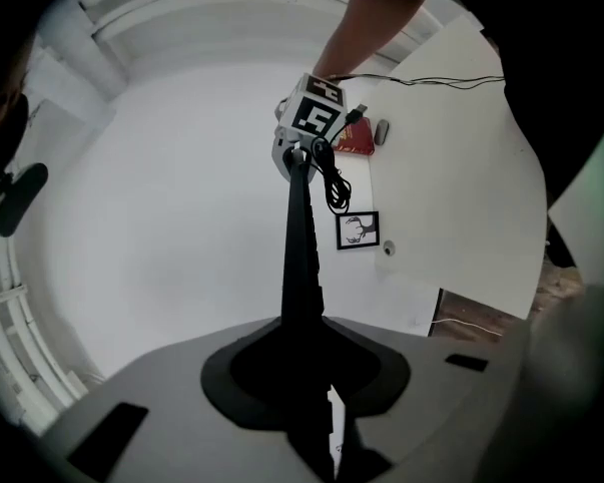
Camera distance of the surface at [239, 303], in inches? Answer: around 20.7 inches
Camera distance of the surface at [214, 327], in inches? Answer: around 19.9 inches
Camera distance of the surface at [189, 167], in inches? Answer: around 16.7 inches
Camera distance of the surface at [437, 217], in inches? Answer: around 14.7 inches
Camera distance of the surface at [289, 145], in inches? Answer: around 9.3 inches
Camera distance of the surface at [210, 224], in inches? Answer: around 18.5 inches
